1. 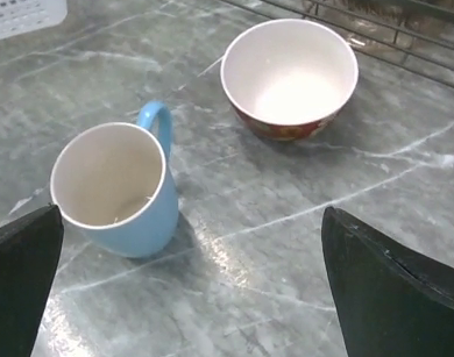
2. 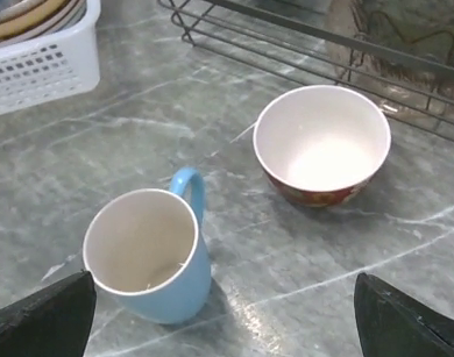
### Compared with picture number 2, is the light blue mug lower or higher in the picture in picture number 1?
Higher

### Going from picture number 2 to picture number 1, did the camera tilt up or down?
Down

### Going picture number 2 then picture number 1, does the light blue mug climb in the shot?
Yes

